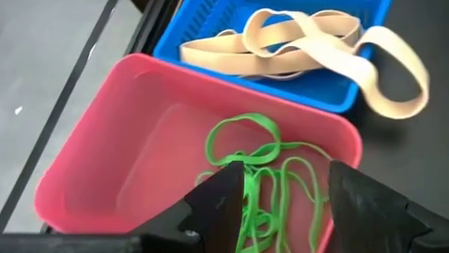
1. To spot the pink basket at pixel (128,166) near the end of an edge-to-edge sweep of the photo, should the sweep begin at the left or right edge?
right
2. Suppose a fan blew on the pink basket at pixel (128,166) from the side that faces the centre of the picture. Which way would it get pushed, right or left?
left
